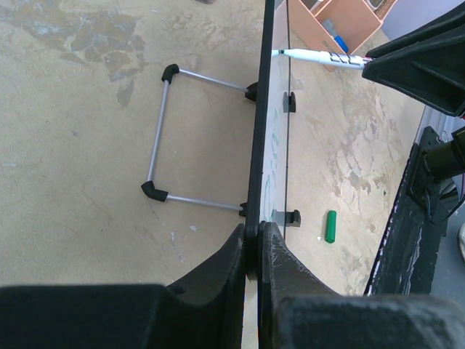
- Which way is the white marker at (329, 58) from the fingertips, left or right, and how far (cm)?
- 5.1 cm right
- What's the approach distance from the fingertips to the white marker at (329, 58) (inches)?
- 6.2 in
